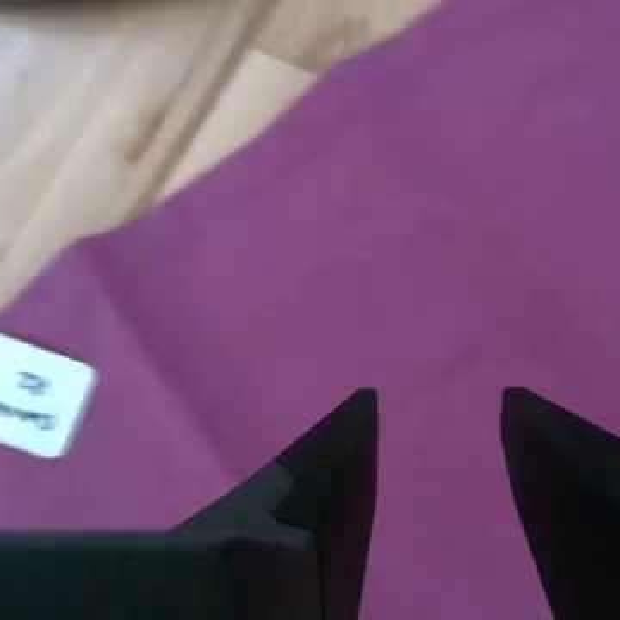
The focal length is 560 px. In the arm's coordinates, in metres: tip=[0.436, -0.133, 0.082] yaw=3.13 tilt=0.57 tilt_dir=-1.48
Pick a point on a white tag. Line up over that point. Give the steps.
White tag: at (18, 395)
Going straight down, the gripper lands at: (438, 422)
Offset right in the picture ≈ -0.153 m
Offset up in the picture ≈ 0.010 m
Picture right, in the arm's axes = (cos(yaw), sin(yaw)) = (cos(3.13), sin(3.13)) = (-1.000, 0.012)
Picture up, in the arm's axes = (-sin(yaw), cos(yaw)) = (-0.012, -1.000)
Move = offset right × picture right + offset up × picture up = -0.153 × (-1.000, 0.012) + 0.010 × (-0.012, -1.000) = (0.153, -0.012) m
Goal = tip + move = (0.436, -0.133) + (0.153, -0.012) = (0.589, -0.145) m
Length of the move = √(0.153² + (-0.012)²) = 0.153 m
Lined up before the move (within 0.02 m)? 0.153 ≥ 0.02, so no
